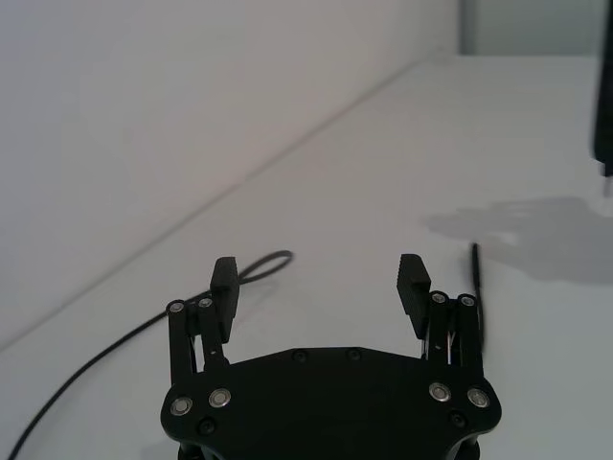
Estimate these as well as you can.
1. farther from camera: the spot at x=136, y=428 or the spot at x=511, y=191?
The spot at x=511, y=191.
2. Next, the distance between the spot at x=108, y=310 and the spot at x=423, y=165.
14 in.
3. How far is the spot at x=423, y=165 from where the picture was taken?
17 in.
